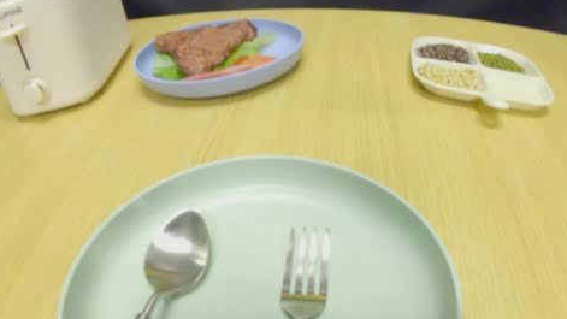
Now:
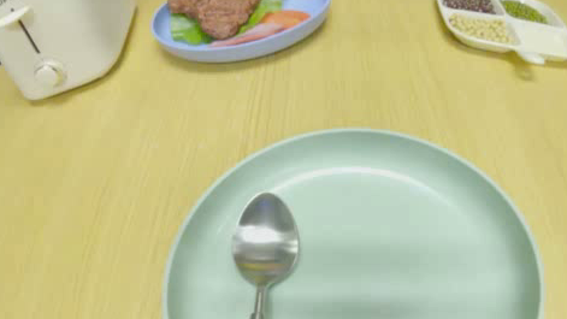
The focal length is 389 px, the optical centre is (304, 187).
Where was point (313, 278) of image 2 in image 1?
[218, 293]
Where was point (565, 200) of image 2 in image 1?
[515, 241]
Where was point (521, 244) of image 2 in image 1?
[447, 278]
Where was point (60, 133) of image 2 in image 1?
[35, 146]
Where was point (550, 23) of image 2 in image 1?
[527, 73]
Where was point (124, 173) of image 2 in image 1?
[77, 187]
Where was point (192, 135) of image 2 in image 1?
[144, 159]
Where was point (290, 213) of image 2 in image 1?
[208, 230]
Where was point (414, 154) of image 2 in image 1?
[344, 184]
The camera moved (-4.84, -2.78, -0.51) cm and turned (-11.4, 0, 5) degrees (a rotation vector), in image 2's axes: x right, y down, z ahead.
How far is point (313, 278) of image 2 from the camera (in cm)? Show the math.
Same point in image 1: (218, 293)
Lens distortion: too large to triangulate
Estimated depth ≈ 21.6 cm
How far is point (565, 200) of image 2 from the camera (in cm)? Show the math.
Same point in image 1: (515, 241)
Lens distortion: too large to triangulate
Estimated depth ≈ 23.8 cm
